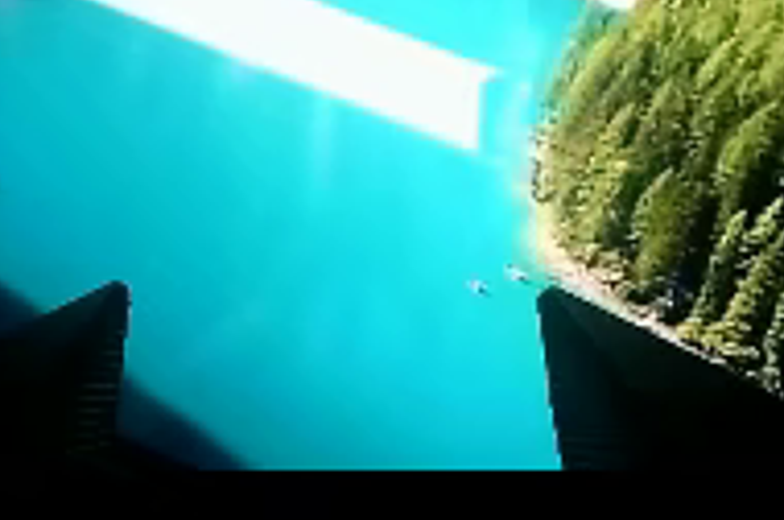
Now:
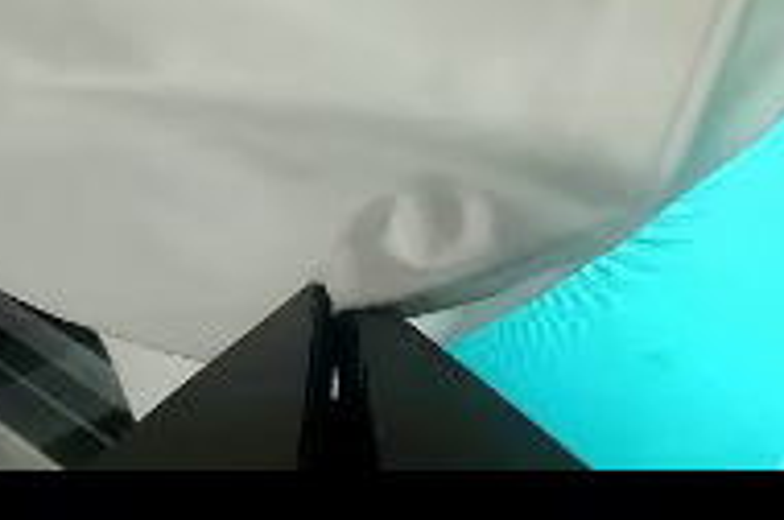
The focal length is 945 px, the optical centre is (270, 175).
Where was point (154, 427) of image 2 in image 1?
on the gripper
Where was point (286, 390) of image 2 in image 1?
on the gripper
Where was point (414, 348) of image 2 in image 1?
on the gripper
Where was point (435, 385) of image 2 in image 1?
on the gripper
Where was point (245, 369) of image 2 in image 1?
on the gripper
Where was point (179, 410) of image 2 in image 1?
on the gripper
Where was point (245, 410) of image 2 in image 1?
on the gripper
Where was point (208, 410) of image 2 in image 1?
on the gripper
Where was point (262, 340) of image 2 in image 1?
on the gripper
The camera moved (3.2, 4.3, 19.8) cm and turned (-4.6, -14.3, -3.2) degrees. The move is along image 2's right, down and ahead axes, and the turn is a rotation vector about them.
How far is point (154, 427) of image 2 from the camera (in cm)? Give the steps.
In image 1: it moves with the camera, so can't triangulate
Estimated depth ~ 10.7 cm
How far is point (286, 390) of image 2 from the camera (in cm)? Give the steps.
In image 1: it moves with the camera, so can't triangulate
Estimated depth ~ 11.8 cm
